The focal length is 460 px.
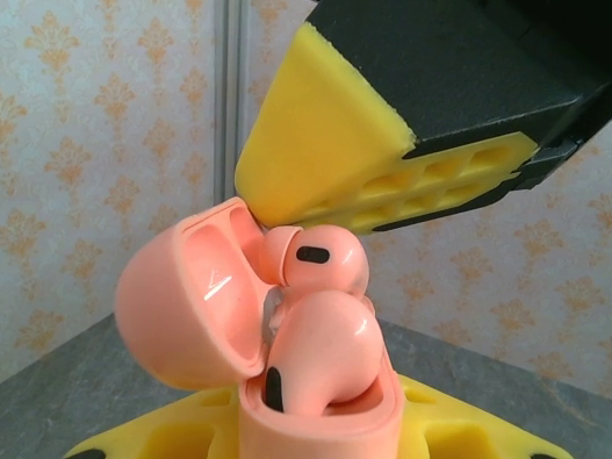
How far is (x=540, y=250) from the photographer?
60.0 centimetres

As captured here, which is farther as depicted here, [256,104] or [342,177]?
[256,104]

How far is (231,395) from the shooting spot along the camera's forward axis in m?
0.074

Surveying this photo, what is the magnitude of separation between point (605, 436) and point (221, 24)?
0.716 meters

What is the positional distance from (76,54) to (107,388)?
36.4 centimetres

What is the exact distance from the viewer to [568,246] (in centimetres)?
58.2

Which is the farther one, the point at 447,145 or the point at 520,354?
the point at 520,354

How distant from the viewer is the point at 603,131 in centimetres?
52.3

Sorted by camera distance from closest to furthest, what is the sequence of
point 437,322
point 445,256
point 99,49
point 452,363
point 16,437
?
point 16,437
point 99,49
point 452,363
point 445,256
point 437,322

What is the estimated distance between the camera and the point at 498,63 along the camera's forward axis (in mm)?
87

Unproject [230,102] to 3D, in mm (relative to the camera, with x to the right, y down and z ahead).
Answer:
(-115, -194, 701)

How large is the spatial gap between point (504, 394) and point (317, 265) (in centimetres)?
56.8

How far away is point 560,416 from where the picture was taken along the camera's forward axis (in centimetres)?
52.8

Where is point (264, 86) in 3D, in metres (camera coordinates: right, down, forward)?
(-0.063, -0.216, 0.692)

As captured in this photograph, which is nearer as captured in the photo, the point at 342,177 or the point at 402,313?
the point at 342,177

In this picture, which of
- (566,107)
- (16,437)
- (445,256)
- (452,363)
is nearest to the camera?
(566,107)

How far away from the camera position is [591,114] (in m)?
0.104

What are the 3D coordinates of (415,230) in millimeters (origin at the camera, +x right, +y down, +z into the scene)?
(160, 2, 669)

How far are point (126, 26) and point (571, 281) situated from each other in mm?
640

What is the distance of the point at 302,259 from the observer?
77mm

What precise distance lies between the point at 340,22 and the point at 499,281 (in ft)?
2.034

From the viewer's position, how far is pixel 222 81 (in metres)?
0.691

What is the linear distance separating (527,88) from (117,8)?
54.3 cm
